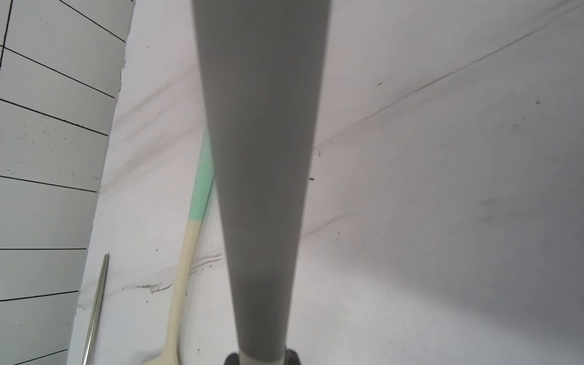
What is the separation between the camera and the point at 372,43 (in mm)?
194

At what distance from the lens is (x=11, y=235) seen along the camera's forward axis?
313 mm

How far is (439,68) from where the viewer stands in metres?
0.173

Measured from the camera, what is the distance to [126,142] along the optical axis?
318mm

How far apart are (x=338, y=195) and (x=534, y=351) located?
11.1 cm

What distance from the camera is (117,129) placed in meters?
0.331

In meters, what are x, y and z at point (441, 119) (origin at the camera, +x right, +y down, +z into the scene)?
(0.079, -0.031, 0.167)

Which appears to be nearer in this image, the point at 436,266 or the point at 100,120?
the point at 436,266

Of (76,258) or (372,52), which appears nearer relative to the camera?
(372,52)

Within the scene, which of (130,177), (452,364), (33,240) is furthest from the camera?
(33,240)

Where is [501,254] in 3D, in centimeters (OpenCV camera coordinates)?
(9.7, 3.2, 14.4)

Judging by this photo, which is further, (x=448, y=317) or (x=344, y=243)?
(x=344, y=243)

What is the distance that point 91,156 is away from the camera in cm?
39.3

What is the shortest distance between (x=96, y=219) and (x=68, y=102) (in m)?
0.164

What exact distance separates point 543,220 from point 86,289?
41.1cm

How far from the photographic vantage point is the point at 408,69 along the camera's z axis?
18.1cm

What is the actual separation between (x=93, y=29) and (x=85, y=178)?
195mm

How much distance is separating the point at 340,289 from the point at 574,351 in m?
0.099

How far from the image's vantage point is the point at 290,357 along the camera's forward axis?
0.084 metres

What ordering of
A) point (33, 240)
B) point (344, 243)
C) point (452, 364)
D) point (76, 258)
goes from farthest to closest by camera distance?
point (76, 258) > point (33, 240) > point (344, 243) > point (452, 364)

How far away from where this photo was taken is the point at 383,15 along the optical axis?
7.68 inches

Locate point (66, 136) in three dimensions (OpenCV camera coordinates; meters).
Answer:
(-0.312, -0.059, 0.365)

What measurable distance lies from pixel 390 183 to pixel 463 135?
4.1 centimetres
